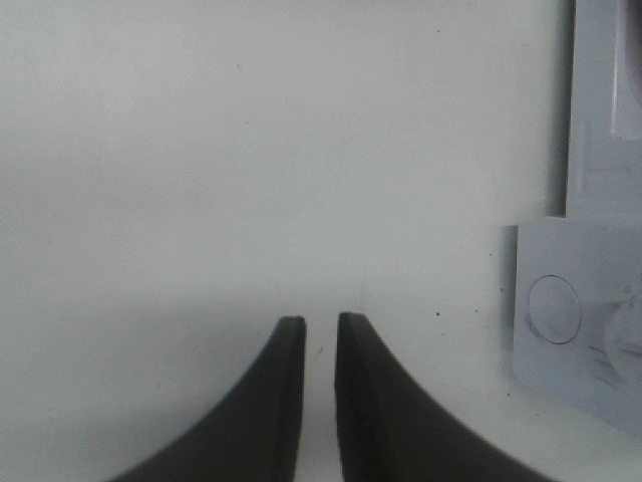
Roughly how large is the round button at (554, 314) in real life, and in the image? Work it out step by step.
Physical size ≈ 3.5 cm
Endpoints: (554, 276), (554, 342)
Size in the image = 342 − 276 = 66 px
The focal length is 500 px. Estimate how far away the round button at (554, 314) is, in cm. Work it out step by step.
Distance from the camera = focal length × physical size / size in the image = 500 × 3.5 / 66 = 26.5 cm
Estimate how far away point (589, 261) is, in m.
0.243
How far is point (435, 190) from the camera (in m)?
0.294
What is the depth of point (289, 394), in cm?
8.2
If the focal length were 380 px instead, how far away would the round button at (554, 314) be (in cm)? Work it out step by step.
Distance from the camera = focal length × physical size / size in the image = 380 × 3.5 / 66 = 20.2 cm
